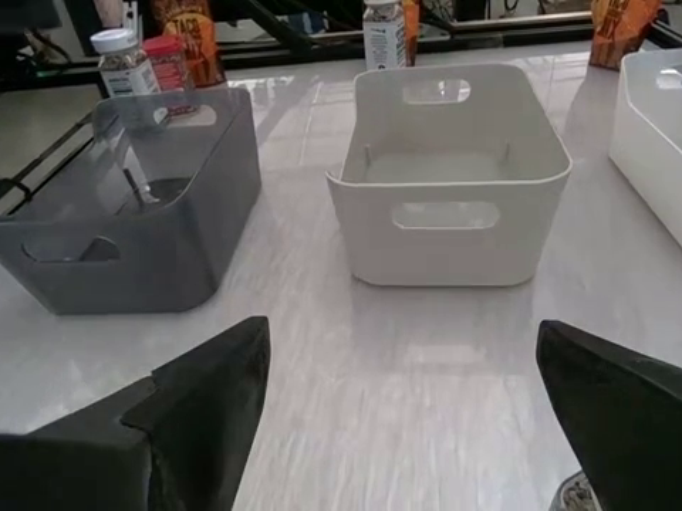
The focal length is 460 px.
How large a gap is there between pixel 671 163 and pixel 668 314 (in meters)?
0.110

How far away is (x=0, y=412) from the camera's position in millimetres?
265

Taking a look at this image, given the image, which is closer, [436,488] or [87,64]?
[436,488]

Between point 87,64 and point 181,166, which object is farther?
point 87,64

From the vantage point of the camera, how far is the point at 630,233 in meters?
0.320

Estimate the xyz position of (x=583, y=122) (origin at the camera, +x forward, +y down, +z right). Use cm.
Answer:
(46.6, -13.8, 25.3)

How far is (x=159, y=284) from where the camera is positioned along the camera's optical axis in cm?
28.5

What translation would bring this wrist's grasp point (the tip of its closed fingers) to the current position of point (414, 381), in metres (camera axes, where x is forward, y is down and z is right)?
(0.138, 0.048, 0.023)

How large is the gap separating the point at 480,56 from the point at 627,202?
40.6 centimetres

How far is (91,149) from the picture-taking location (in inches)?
15.11

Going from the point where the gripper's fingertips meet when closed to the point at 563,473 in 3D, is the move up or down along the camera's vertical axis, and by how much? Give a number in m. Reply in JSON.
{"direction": "down", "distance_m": 0.078}

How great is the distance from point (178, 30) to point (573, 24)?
0.579 m

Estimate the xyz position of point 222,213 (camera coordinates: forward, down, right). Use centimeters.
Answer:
(31.6, -2.8, -7.9)

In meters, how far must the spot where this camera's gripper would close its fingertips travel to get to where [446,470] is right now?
0.129

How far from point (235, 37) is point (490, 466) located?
813 mm

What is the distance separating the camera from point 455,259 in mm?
275

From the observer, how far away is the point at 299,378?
25.8 cm

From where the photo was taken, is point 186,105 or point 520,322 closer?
point 520,322

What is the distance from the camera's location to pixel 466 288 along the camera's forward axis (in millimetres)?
295

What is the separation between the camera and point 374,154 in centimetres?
43.2

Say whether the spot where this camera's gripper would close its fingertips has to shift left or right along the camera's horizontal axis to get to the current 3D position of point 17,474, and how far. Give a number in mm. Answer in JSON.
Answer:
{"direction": "left", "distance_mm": 44}

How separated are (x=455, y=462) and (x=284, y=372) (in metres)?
0.103

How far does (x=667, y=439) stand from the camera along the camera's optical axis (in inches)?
2.57

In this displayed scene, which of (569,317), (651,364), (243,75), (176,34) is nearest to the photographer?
(651,364)

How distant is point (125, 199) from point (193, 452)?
40.3cm

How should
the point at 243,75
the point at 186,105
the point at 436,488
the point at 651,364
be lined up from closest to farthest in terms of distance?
the point at 651,364 → the point at 436,488 → the point at 186,105 → the point at 243,75

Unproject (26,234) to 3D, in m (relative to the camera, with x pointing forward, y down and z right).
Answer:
(0.263, -0.011, -0.173)
